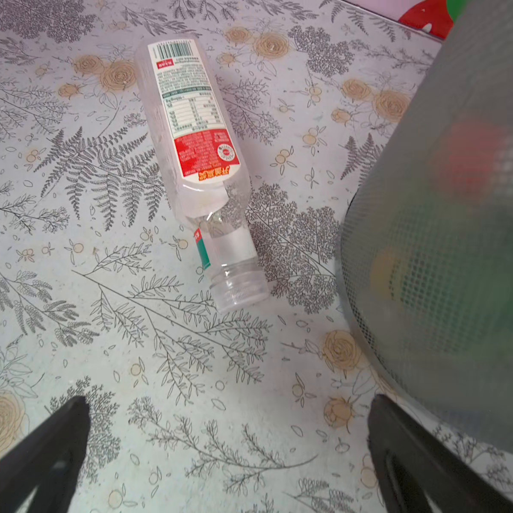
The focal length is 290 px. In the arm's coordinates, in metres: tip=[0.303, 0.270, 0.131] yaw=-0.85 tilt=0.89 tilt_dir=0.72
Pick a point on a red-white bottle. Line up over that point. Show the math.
Red-white bottle: pixel (200, 146)
Going straight down, the gripper lands at: (226, 399)
Error right in the image ≈ -0.017 m
Error up in the image ≈ 0.150 m
Image right, in the arm's axes = (cos(yaw), sin(yaw)) = (cos(-0.85), sin(-0.85)) = (0.660, -0.751)
Image up, in the arm's axes = (-sin(yaw), cos(yaw)) = (0.751, 0.660)
Move = error right × image right + error up × image up = -0.017 × (0.660, -0.751) + 0.150 × (0.751, 0.660) = (0.101, 0.112) m
Goal = tip + move = (0.303, 0.270) + (0.101, 0.112) = (0.404, 0.382) m
Length of the move = √(0.101² + 0.112²) = 0.151 m
Already lined up (within 0.02 m)? 0.151 ≥ 0.02, so no
